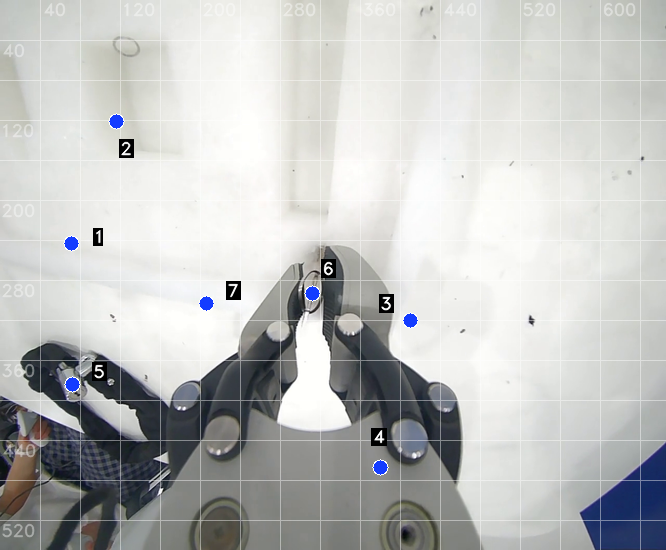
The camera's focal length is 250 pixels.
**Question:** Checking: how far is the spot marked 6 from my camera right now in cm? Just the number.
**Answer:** 11.9

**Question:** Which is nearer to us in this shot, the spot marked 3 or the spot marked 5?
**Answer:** spot marked 3

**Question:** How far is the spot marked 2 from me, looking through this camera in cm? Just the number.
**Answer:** 13.8

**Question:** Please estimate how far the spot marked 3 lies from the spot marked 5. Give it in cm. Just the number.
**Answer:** 33.6

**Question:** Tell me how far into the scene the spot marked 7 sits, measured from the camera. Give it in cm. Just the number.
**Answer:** 19.9

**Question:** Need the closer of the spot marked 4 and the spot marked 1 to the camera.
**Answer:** spot marked 4

